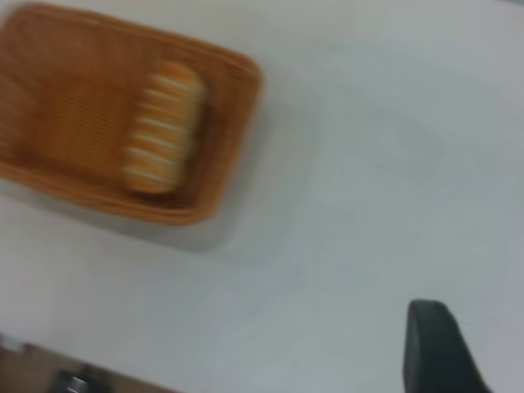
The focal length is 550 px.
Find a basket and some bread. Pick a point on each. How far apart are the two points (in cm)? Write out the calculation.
Basket: at (64, 98), depth ≈ 66.5 cm
Bread: at (164, 125), depth ≈ 58.2 cm
Difference in the image plane ≈ 14.3 cm
Depth difference = 66.5 − 58.2 = 8.3 cm
Straight-line distance = √(difference in the image plane² + depth difference²) = √(14.3² + 8.3²) = 16.5 cm
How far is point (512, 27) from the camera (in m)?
0.705
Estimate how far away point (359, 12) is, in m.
0.719
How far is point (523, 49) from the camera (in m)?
0.693
